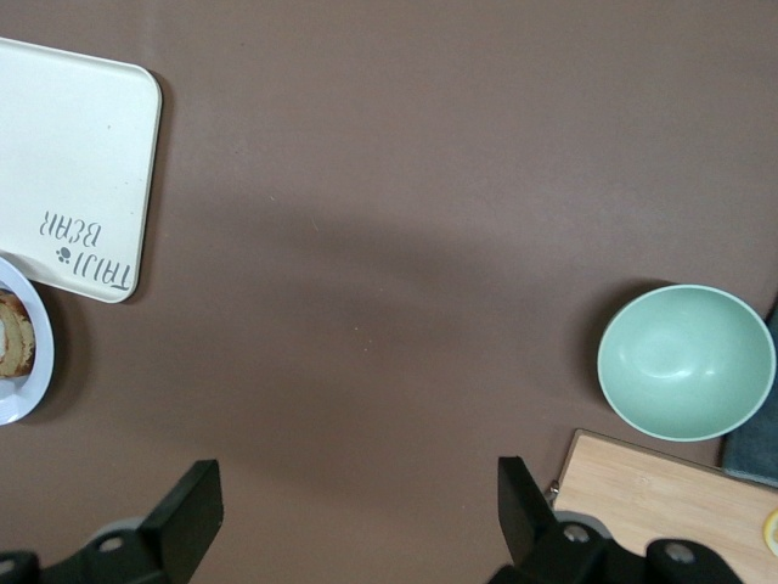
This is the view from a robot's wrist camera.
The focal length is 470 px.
Q1. How far should I advance the hand so its fingertips are level with the cutting board near 649,495? A rough figure will do.
A1. About 0.26 metres.

Q2. In the tool frame, what's the up-or-down component of the offset to the cutting board near 649,495 from the tool axis? A rough figure will do.
A2. Down: 0.16 metres.

Q3. what sideways move puts the gripper in line with the cutting board near 649,495? A rough figure will do.
A3. Right: 0.26 metres.

